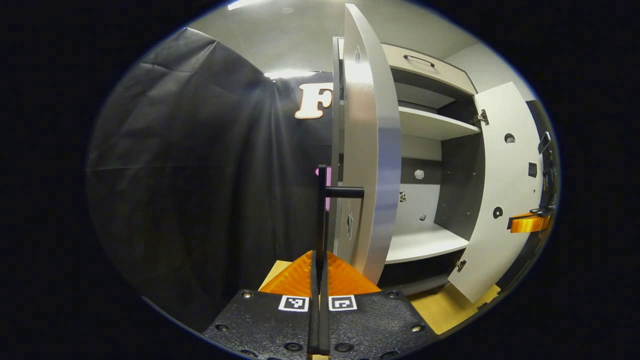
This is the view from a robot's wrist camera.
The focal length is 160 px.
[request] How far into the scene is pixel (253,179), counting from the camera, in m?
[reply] Depth: 0.313 m.
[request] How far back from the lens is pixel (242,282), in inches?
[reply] Maybe 11.0 in.
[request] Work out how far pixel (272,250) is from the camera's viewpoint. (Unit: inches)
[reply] 13.2 in from the camera.
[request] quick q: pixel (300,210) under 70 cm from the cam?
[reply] Yes
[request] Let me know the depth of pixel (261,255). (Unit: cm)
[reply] 31.4 cm from the camera.
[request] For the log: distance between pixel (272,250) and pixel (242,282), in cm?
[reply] Roughly 12.8 cm in a straight line.
